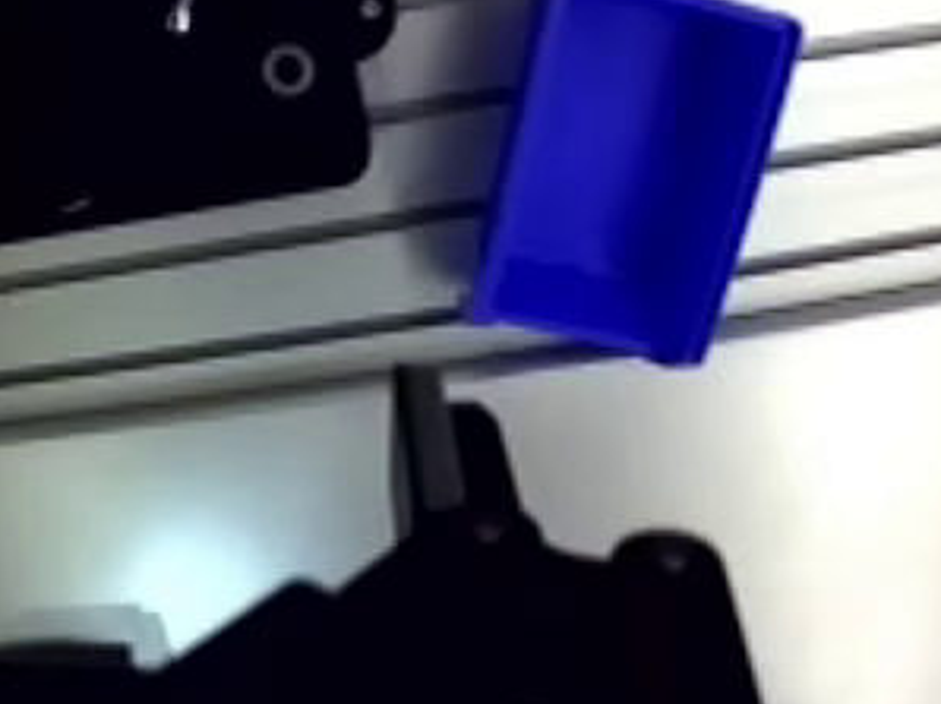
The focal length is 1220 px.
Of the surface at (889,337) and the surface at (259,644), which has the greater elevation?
the surface at (259,644)
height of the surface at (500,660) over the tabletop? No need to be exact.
438 mm
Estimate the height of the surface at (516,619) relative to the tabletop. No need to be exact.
435 mm
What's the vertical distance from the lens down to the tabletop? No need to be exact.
540 mm
